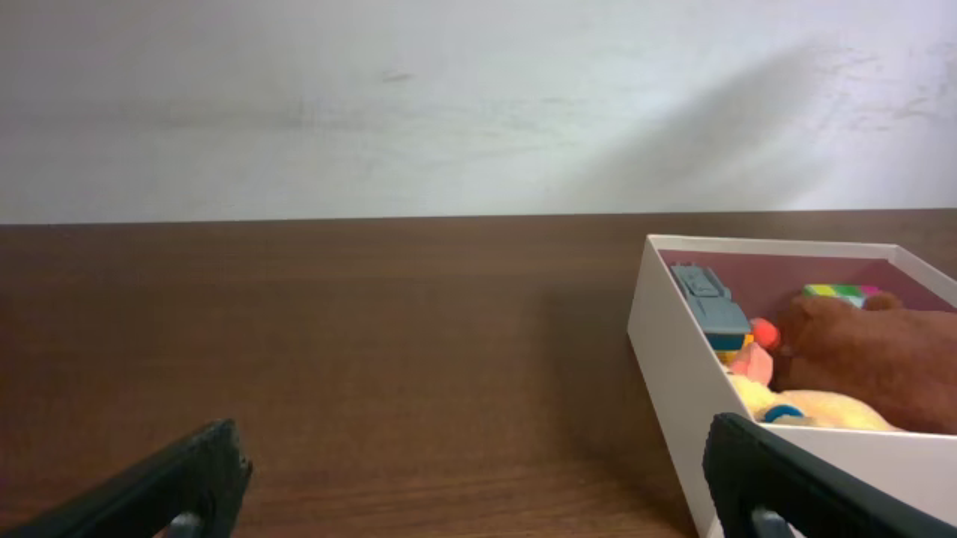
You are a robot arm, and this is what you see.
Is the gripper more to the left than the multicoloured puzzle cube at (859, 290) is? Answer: Yes
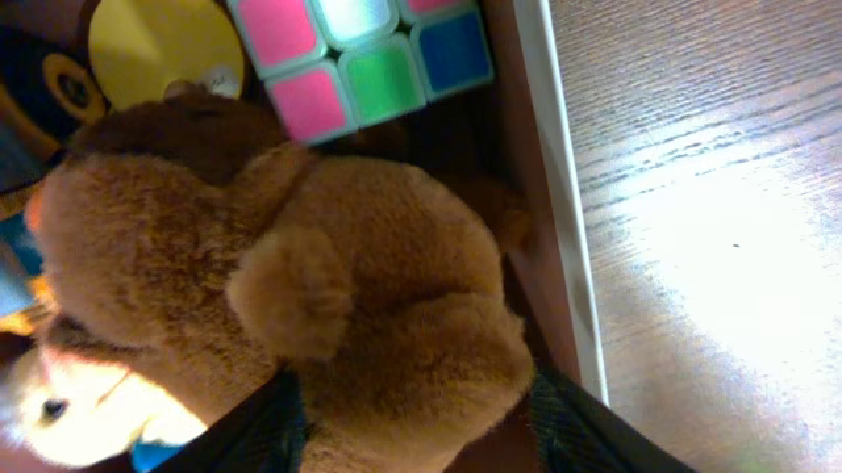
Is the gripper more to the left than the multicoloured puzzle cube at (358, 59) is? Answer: No
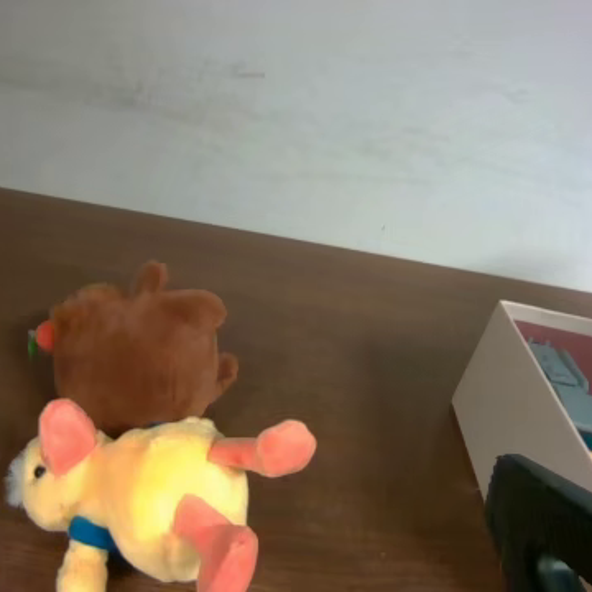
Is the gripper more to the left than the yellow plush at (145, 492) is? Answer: No
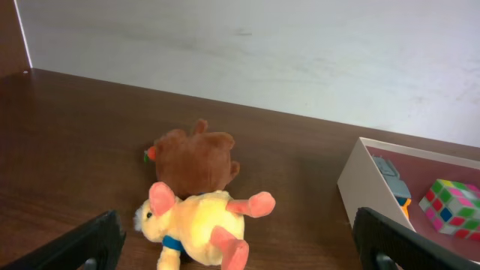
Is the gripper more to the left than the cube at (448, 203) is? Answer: Yes
